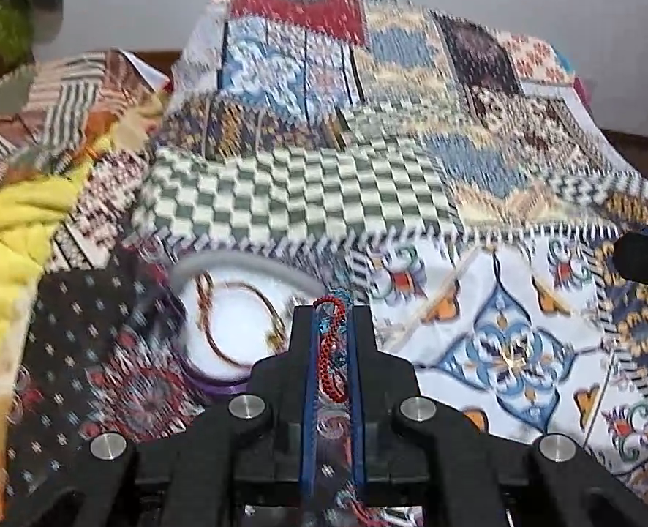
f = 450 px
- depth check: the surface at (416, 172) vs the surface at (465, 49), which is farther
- The surface at (465, 49).
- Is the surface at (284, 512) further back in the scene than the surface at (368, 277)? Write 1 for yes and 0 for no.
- 0
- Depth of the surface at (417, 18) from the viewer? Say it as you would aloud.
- Seventy-five centimetres.
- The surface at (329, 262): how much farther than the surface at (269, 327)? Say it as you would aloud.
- Six centimetres.
